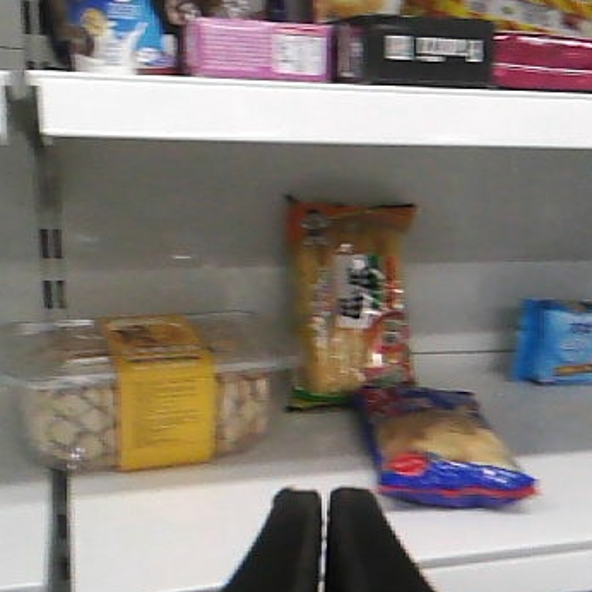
**What's the actual width across the yellow label near (165, 370) in inches? Tell me briefly.**
Close to 2.9 inches.

**the depth at the yellow label near (165, 370) in inches? Tell me briefly.**
Approximately 24.8 inches.

